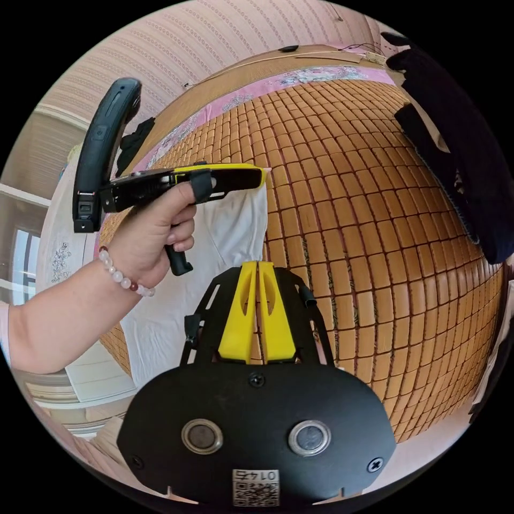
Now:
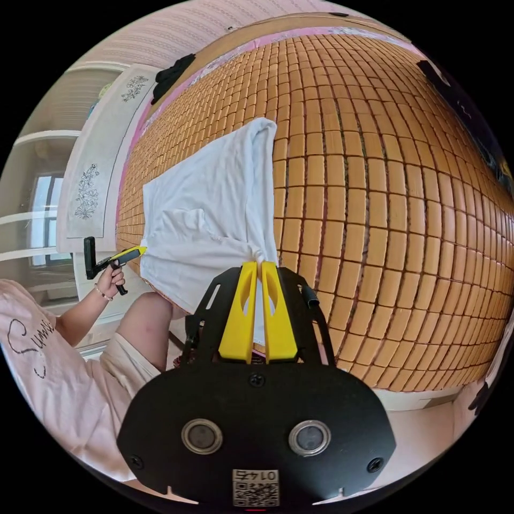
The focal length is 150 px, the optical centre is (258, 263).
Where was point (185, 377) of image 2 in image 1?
on the gripper
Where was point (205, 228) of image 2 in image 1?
hidden
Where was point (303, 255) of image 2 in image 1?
hidden
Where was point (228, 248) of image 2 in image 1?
hidden
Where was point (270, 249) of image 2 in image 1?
hidden
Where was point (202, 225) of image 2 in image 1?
hidden
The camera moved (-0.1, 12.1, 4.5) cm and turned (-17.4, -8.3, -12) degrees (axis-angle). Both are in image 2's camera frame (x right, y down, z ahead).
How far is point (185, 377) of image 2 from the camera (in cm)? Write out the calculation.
In image 1: it moves with the camera, so can't triangulate
Depth ≈ 4.2 cm
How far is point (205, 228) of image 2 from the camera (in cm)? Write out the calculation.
In image 1: hidden, so can't triangulate
Depth ≈ 21.0 cm
